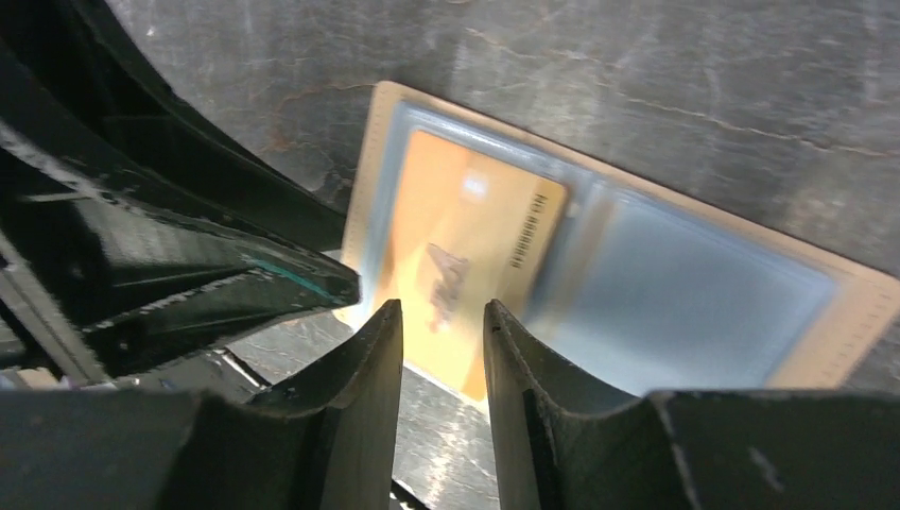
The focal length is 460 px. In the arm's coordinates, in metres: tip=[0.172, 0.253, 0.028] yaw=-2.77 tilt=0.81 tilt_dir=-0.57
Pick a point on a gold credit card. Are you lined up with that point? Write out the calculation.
Gold credit card: pixel (477, 207)
Going straight down, the gripper lands at: (464, 295)
Offset right in the picture ≈ 0.005 m
Offset up in the picture ≈ 0.031 m
Picture right, in the arm's axes = (cos(yaw), sin(yaw)) = (cos(-2.77), sin(-2.77)) = (-0.932, -0.363)
Picture up, in the arm's axes = (-sin(yaw), cos(yaw)) = (0.363, -0.932)
Move = offset right × picture right + offset up × picture up = 0.005 × (-0.932, -0.363) + 0.031 × (0.363, -0.932) = (0.007, -0.031) m
Goal = tip + move = (0.172, 0.253) + (0.007, -0.031) = (0.179, 0.222) m
Length of the move = √(0.007² + (-0.031)²) = 0.032 m
Lined up (within 0.02 m)? 0.032 ≥ 0.02, so no
